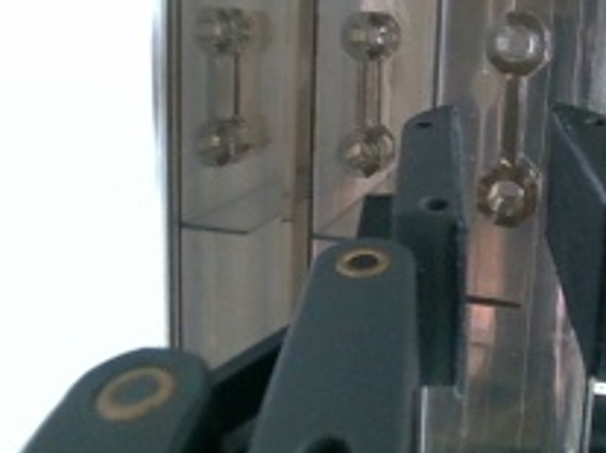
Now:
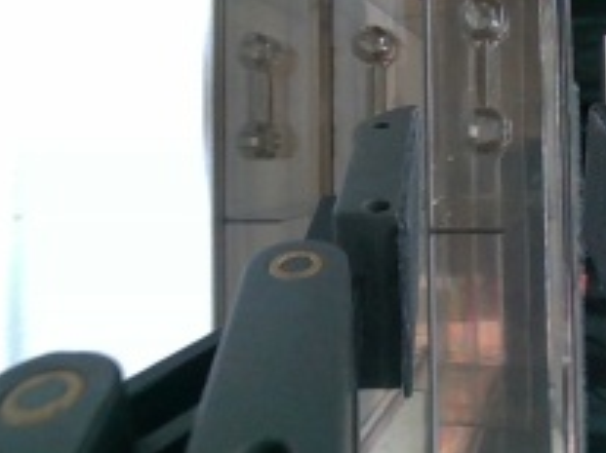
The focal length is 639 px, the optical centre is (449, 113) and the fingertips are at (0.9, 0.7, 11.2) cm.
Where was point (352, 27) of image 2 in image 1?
[341, 4]
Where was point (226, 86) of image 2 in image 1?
[182, 71]
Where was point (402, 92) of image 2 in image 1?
[400, 93]
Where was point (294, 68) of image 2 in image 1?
[267, 43]
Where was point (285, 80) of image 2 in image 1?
[256, 58]
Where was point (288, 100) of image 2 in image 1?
[259, 83]
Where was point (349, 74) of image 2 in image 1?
[335, 64]
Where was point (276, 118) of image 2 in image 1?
[244, 108]
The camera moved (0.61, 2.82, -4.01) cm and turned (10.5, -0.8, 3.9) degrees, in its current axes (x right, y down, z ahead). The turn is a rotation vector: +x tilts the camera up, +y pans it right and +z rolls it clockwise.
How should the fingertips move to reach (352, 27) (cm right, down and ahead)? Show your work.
Same point in image 1: (341, 4)
Lens distortion: small
Without the rotation = (341, 4) rotated by (-10.5, 0.8, -3.9) degrees = (348, 129)
Disparity in y = 129 − 27 = 102 px
Pixels from centre = 129 − 113 = 16 px
Depth = (focal length × move down − pixels from centre × move ahead) / disparity = (639 × 2.82 − 16 × (-4.01)) / 102 = (1801.98 − (-64.16)) / 102 = 1866.14 / 102 = 18.3 cm
Right of the camera = (x − centre x) × depth / focal length = (352 − 449) × 18.3 / 639 = -2.8 cm
Down from the camera = (y − centre y) × depth / focal length = (27 − 113) × 18.3 / 639 = -2.5 cm
Offset = (right, down, depth) − fingertips = (-2.8, -2.5, 18.3) − (0.9, 0.7, 11.2) = (-3.7, -3.2, 7.1) cm
If I closed now, would that point be between the fingertips? no
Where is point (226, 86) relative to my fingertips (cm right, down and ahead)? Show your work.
Same point in image 1: (182, 71)
Lens distortion: small
Without the rotation = (182, 71) rotated by (-10.5, 0.8, -3.9) degrees = (192, 206)
Disparity in y = 206 − 86 = 120 px
Pixels from centre = 206 − 113 = 93 px
Depth = (focal length × move down − pixels from centre × move ahead) / disparity = (639 × 2.82 − 93 × (-4.01)) / 120 = (1801.98 − (-372.93)) / 120 = 2174.91 / 120 = 18.1 cm
Right of the camera = (x − centre x) × depth / focal length = (226 − 449) × 18.1 / 639 = -6.3 cm
Down from the camera = (y − centre y) × depth / focal length = (86 − 113) × 18.1 / 639 = -0.8 cm
Offset = (right, down, depth) − fingertips = (-6.3, -0.8, 18.1) − (0.9, 0.7, 11.2) = (-7.2, -1.5, 6.9) cm
If I closed now, would that point be between the fingertips? no
